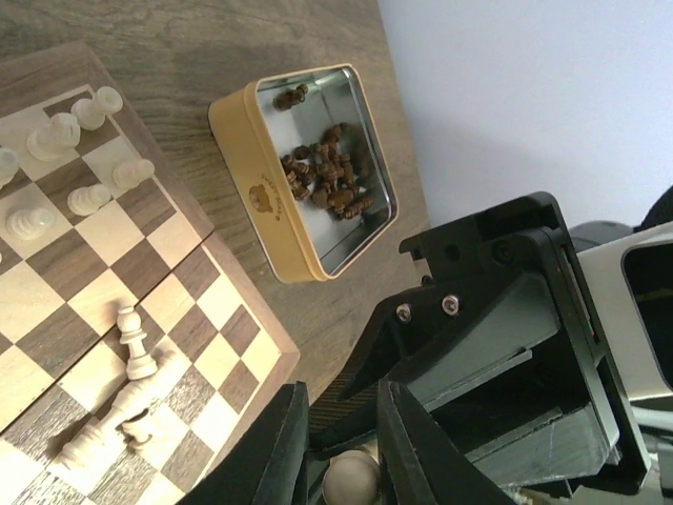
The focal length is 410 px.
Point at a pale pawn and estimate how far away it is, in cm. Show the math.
Location: (85, 200)
Edge pixels: (83, 187), (95, 211)
Span in the image = √((95 − 83)² + (211 − 187)²) = 27 px
Real span ≈ 1.4 cm
Depth = focal length × real span ÷ span in the image = 410 × 1.4 ÷ 27 = 21.3 cm
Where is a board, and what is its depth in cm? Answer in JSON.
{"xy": [148, 253], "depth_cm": 26.8}
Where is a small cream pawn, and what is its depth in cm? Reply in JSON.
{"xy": [129, 174], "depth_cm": 24.6}
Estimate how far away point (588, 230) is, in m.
0.205
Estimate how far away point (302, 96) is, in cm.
42.3
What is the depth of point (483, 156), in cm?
69.9
